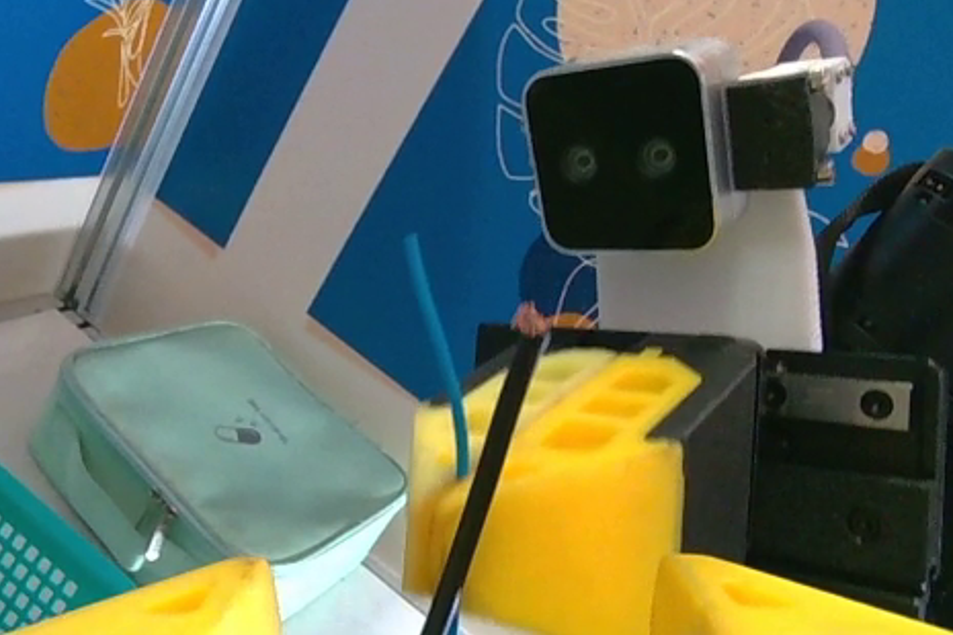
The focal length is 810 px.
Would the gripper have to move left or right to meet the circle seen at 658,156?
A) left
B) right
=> B)
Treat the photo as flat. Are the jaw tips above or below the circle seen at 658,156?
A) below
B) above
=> A)
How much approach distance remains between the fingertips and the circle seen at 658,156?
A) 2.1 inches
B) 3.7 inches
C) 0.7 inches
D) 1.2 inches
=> B)
